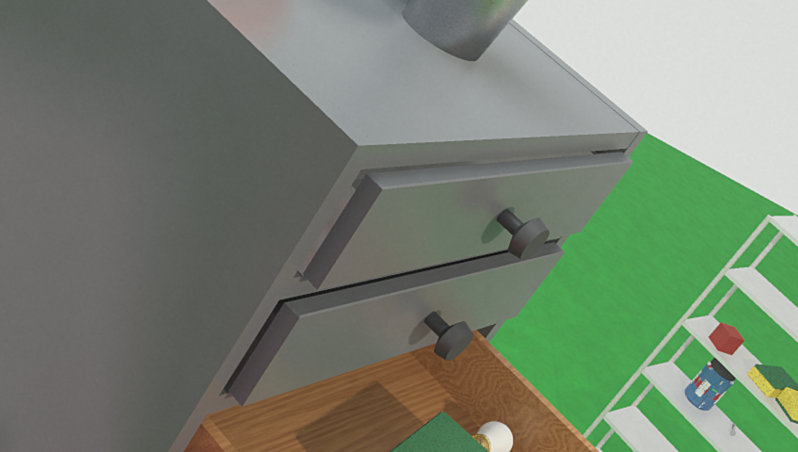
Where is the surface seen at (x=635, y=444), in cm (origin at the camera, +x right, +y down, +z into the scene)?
(57.2, 52.8, 273.4)

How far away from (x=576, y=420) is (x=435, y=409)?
2.253m

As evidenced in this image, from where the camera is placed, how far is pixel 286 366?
1.996 ft

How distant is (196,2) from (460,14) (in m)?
0.188

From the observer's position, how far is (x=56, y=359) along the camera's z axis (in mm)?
650

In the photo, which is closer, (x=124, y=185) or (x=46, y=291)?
(x=124, y=185)

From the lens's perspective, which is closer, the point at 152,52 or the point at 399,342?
the point at 152,52

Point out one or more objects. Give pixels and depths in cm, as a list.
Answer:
- bulb [495,437]: 82.9 cm

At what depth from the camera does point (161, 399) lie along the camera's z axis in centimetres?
60.5

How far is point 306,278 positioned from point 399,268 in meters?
0.071

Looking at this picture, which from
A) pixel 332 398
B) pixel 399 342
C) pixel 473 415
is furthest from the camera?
pixel 473 415

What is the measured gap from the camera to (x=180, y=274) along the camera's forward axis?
58.9 cm

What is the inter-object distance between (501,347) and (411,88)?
8.426 ft

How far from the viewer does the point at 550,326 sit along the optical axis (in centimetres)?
341.1

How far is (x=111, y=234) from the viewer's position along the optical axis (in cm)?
61.5

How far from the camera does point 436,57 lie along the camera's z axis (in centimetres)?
68.8

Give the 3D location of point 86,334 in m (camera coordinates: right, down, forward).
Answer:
(-0.175, 0.061, 0.634)

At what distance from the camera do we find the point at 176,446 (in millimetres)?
609
